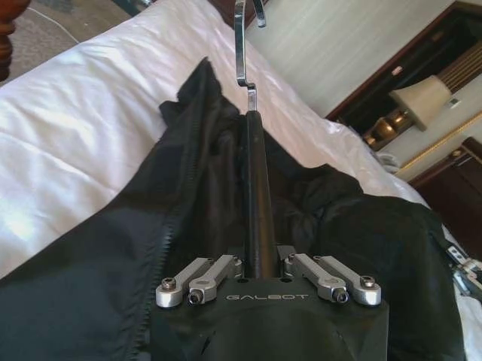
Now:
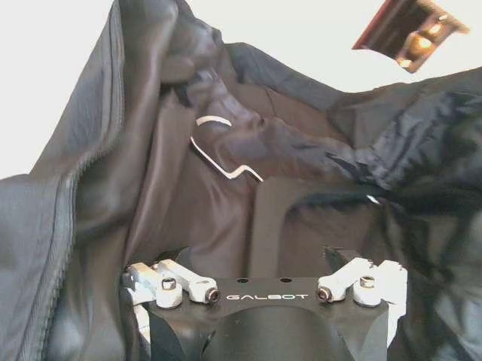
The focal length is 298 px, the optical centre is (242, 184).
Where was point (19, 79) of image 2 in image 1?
[93, 117]
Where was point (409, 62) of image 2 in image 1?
[373, 141]
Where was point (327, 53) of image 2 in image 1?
[308, 122]
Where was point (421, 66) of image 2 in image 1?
[383, 147]
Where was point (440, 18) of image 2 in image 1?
[404, 112]
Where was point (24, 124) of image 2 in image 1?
[97, 154]
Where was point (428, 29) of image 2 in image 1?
[394, 119]
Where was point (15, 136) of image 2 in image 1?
[92, 163]
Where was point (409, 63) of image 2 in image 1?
[373, 141]
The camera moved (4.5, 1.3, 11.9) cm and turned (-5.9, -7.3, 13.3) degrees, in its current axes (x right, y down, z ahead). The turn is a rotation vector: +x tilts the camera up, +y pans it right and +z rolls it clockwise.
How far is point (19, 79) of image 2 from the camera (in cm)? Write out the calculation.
Match in image 1: (93, 117)
Lens distortion: small
With the camera's turn undone = (93, 117) rotated by (5.9, 7.3, -13.3) degrees = (121, 120)
Parallax in x = 121 - 19 = 102 px
Pixels from centre = 121 - 242 = -121 px
Depth = (focal length × move right - pixels from centre × move ahead) / parallax = (298 × 4.5 - (-121) × 11.9) / 102 = (1341 - (-1439.9)) / 102 = 2780.9 / 102 = 27.3 cm
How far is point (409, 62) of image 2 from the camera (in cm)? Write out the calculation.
Match in image 1: (373, 141)
Lens distortion: small
With the camera's turn undone = (373, 141) rotated by (5.9, 7.3, -13.3) degrees = (406, 69)
Parallax in y = 69 - 62 = 7 px, too small to triangulate
Depth by eye ≈ 243.6 cm
